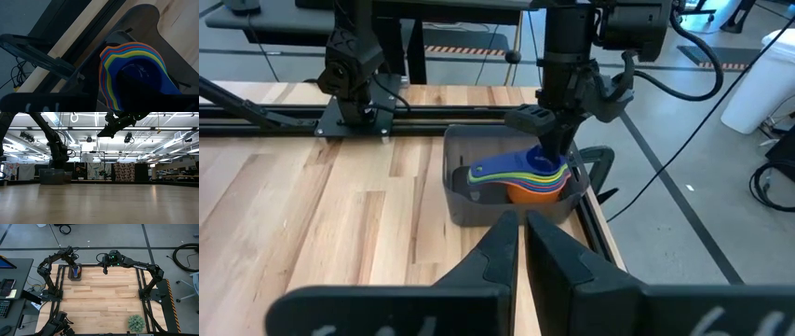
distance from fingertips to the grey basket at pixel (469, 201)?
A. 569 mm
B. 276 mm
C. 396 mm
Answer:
B
